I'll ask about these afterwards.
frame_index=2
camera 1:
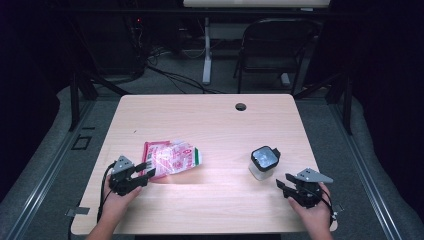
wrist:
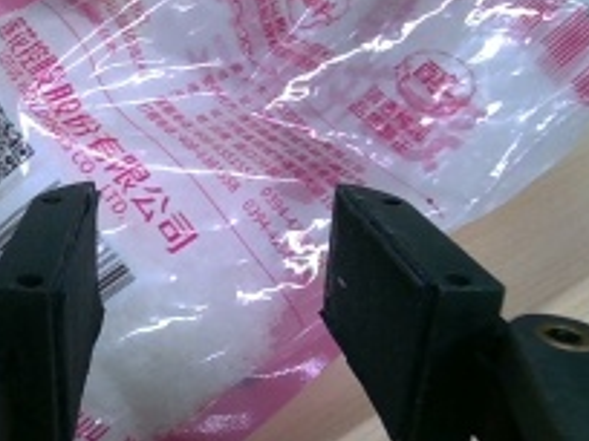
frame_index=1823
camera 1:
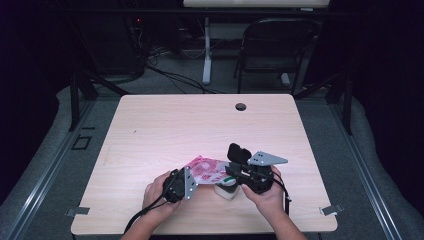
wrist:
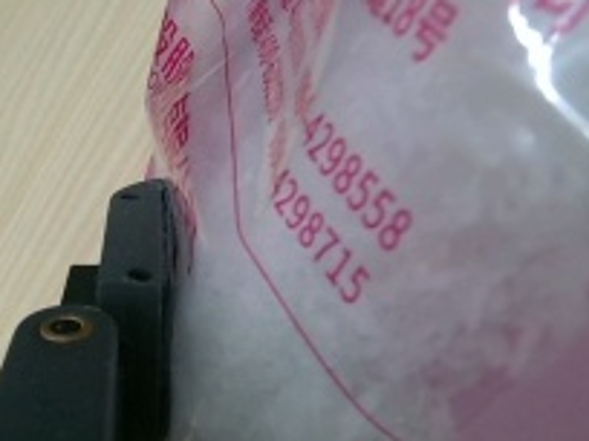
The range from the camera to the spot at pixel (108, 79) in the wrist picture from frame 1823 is 240 mm.
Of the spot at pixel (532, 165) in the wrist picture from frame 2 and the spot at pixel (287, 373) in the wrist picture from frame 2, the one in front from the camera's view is the spot at pixel (287, 373) in the wrist picture from frame 2.
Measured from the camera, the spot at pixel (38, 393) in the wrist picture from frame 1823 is 60 mm away.
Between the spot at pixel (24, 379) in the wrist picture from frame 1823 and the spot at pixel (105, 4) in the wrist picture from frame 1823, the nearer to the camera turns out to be the spot at pixel (24, 379) in the wrist picture from frame 1823.
